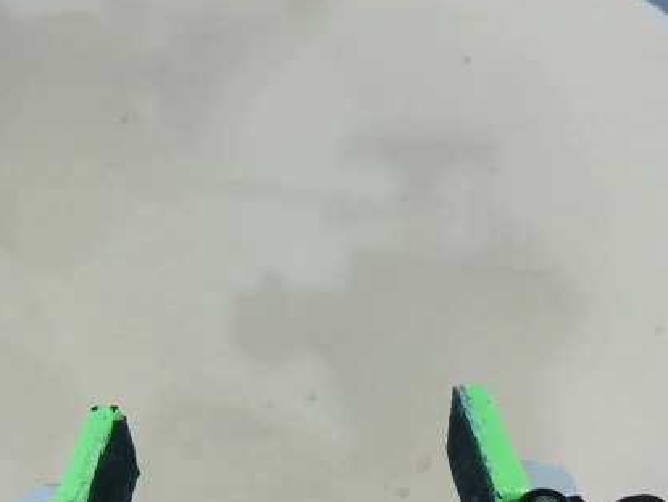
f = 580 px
What's the range from the camera to the point at column 71, row 129?
Answer:
I'd estimate 32.4 cm.
What's the range from the camera to the point at column 410, row 380?
Answer:
I'd estimate 32.8 cm.
What's the range from the camera to the point at column 494, row 288?
Answer:
I'd estimate 32.3 cm.
